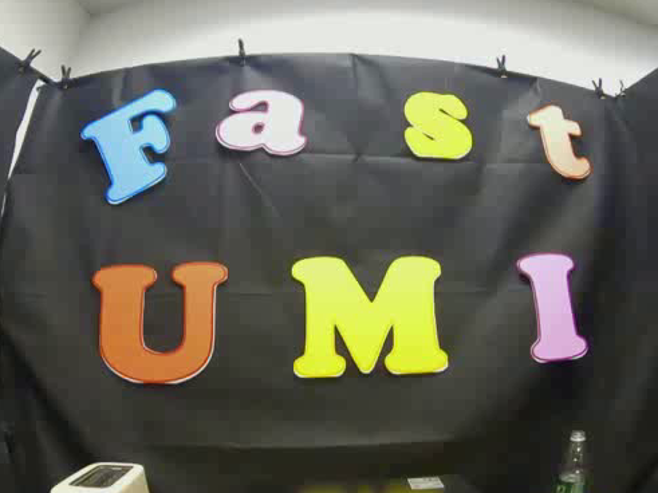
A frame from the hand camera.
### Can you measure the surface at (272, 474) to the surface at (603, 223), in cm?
103.5

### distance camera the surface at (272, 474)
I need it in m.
0.709

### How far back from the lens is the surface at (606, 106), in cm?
109.6

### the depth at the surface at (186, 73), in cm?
105.7

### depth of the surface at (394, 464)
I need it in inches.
28.9

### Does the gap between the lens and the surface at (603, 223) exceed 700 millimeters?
yes

